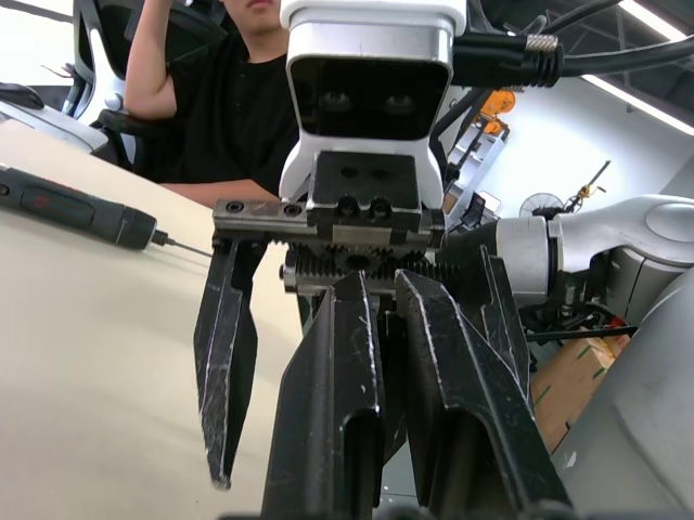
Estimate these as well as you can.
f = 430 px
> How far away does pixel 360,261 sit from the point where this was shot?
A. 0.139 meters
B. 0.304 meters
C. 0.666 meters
A
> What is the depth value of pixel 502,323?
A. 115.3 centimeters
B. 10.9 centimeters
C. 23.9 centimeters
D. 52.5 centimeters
B
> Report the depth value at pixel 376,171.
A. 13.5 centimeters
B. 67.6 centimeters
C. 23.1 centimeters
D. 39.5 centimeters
A
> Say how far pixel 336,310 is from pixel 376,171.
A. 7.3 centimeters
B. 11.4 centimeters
A
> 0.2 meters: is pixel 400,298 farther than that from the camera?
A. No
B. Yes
A
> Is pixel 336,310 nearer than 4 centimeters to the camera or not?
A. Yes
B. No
B
